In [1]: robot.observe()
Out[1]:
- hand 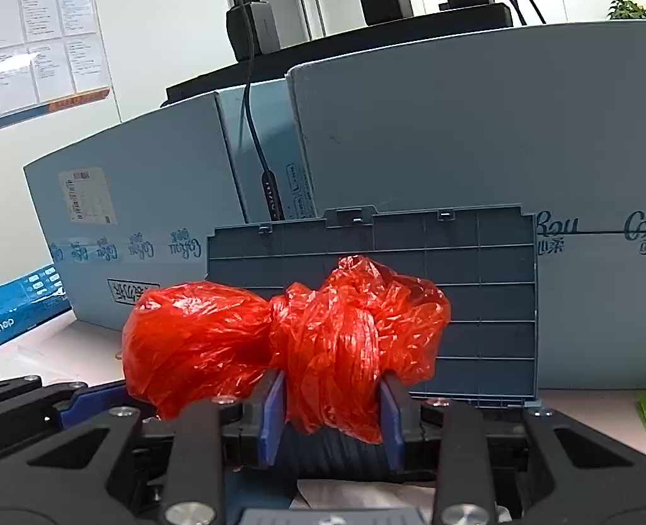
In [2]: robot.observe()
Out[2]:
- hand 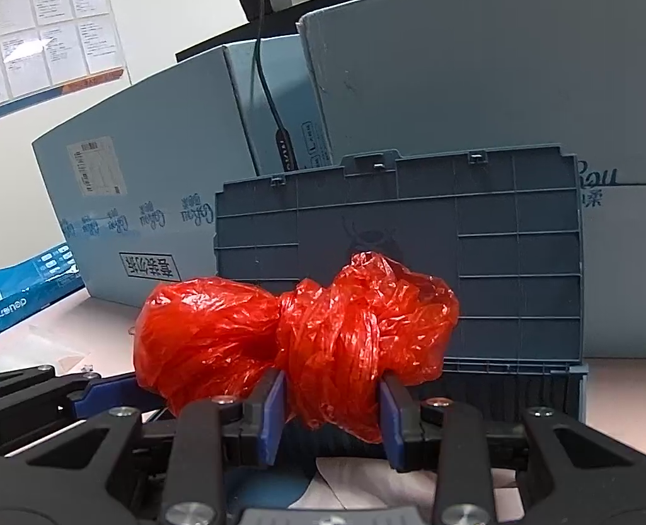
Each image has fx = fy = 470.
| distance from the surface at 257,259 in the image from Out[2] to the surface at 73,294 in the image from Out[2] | 0.65 m |
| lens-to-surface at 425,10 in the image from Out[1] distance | 3.58 m |
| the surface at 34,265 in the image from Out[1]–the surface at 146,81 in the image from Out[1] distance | 1.24 m |
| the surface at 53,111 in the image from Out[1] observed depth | 1.96 m |
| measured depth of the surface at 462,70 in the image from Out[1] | 0.28 m |
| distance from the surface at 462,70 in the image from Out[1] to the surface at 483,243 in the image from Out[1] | 0.13 m |
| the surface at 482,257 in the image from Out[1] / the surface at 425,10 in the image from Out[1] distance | 4.07 m |
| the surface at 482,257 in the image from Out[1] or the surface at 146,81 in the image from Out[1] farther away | The surface at 146,81 in the image from Out[1] |
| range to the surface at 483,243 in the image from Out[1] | 0.23 m |
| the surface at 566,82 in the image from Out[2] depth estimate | 0.24 m |
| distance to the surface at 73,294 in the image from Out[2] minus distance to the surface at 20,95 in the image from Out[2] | -0.98 m |
